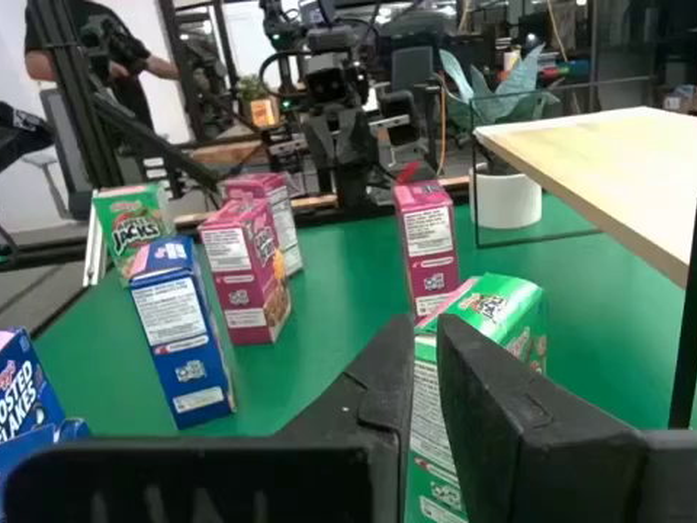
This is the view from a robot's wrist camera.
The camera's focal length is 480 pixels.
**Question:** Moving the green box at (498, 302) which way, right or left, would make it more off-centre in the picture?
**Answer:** right

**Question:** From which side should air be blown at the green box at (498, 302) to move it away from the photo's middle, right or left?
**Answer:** left

